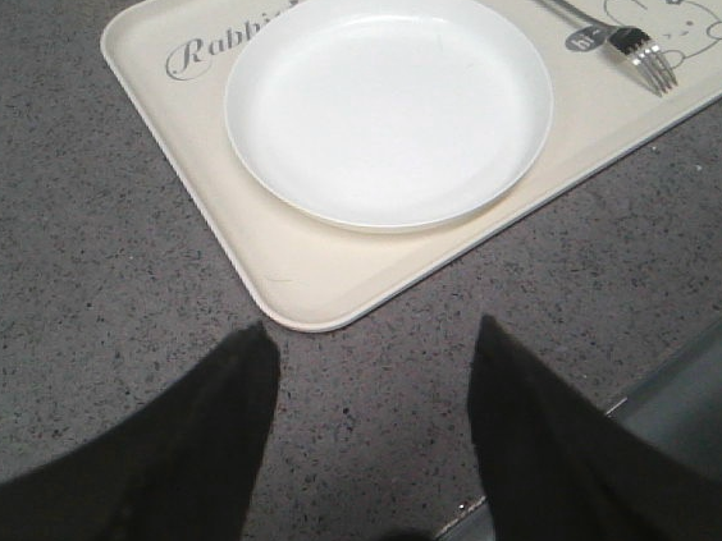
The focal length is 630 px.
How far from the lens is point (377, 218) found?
0.326 metres

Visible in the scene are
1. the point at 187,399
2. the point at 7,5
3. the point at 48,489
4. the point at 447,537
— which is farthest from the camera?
the point at 7,5

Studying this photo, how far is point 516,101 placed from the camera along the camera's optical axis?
0.360 meters

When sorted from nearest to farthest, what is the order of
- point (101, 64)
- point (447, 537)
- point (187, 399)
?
1. point (187, 399)
2. point (447, 537)
3. point (101, 64)

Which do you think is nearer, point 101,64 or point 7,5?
point 101,64

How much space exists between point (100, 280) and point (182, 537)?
26.1 centimetres

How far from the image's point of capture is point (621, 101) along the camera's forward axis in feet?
1.169

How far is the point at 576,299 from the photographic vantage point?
0.300 metres

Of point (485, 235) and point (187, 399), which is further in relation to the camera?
point (485, 235)

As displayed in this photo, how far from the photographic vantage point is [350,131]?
1.168 ft

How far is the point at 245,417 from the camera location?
0.109 m

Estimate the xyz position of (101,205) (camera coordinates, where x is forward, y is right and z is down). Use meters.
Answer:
(0.343, -0.140, -0.036)

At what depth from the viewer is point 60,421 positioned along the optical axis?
0.287 meters

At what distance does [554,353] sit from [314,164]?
16.0 cm

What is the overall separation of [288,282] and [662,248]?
0.186m

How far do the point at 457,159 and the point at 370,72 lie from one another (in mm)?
84

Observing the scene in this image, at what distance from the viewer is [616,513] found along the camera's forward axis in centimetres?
7.1

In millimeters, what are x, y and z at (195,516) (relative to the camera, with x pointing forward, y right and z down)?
(88, -22, 33)

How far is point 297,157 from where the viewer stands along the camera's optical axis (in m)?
0.348

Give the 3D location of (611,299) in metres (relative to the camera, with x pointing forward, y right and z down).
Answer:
(0.299, 0.119, 0.014)

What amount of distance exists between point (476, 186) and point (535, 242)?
4.4cm

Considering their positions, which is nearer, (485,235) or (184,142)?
(485,235)

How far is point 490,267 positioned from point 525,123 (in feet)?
0.313
